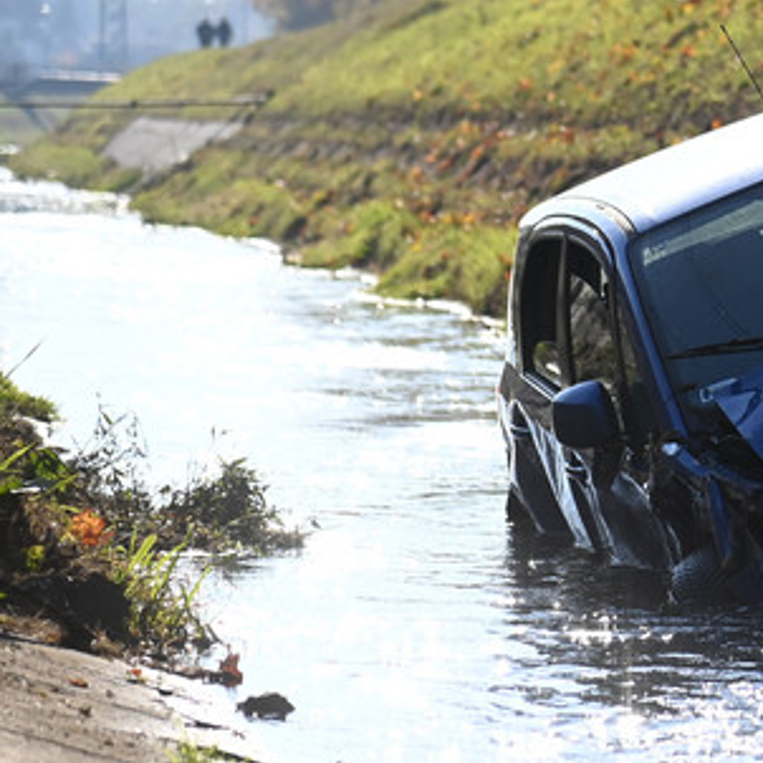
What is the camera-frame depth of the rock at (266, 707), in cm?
1288.3
